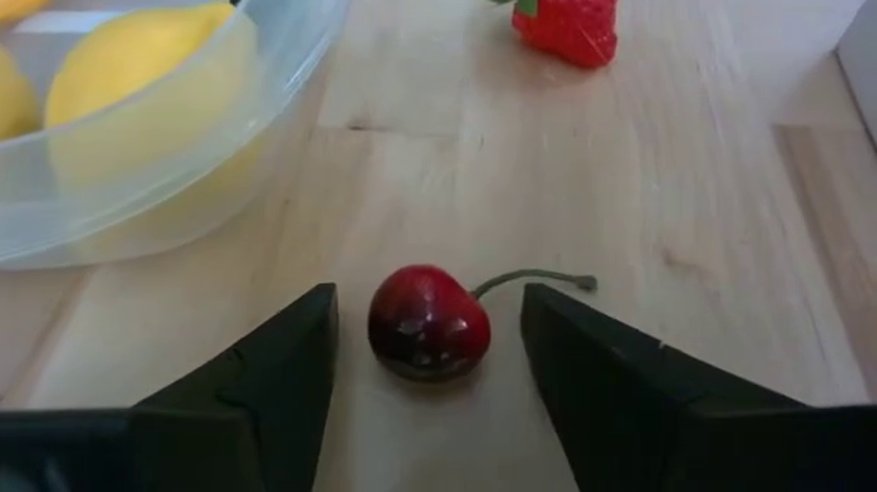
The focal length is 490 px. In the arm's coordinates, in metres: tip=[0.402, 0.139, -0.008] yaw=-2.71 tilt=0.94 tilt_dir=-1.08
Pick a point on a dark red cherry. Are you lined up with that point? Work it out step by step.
Dark red cherry: pixel (430, 321)
Going straight down, the gripper lands at: (445, 307)
Gap right in the image ≈ -0.003 m
Gap up in the image ≈ -0.009 m
Image right, in the arm's axes = (cos(yaw), sin(yaw)) = (cos(-2.71), sin(-2.71)) = (-0.908, -0.418)
Image up, in the arm's axes = (-sin(yaw), cos(yaw)) = (0.418, -0.908)
Move = gap right × image right + gap up × image up = -0.003 × (-0.908, -0.418) + (-0.009) × (0.418, -0.908) = (-0.001, 0.009) m
Goal = tip + move = (0.402, 0.139) + (-0.001, 0.009) = (0.401, 0.148) m
Distance to move = √((-0.001)² + 0.009²) = 0.009 m
Lined up (within 0.02 m)? 0.009 < 0.02, so yes
